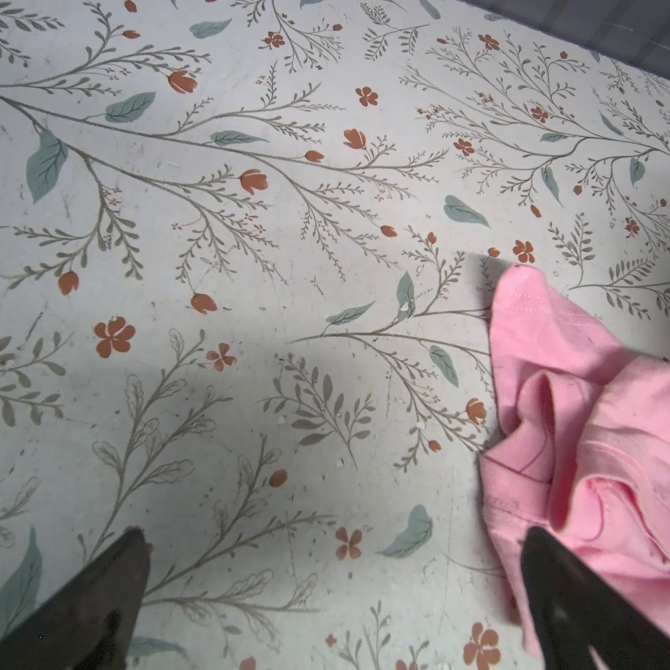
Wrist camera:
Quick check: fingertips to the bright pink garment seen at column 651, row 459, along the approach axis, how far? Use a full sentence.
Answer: The forward distance from the fingertips along the gripper's axis to the bright pink garment seen at column 651, row 459 is 6.5 centimeters.
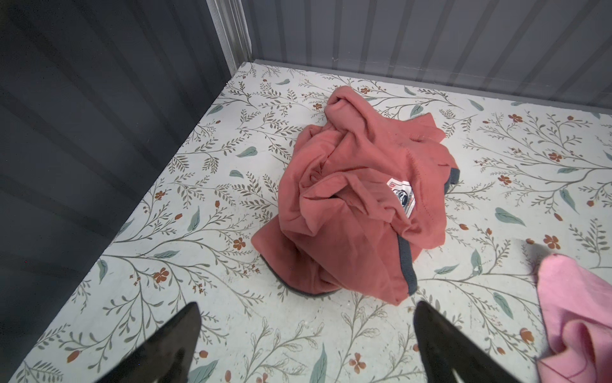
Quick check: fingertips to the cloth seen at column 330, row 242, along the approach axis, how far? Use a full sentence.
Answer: The forward distance from the fingertips along the gripper's axis to the cloth seen at column 330, row 242 is 8.8 centimeters.
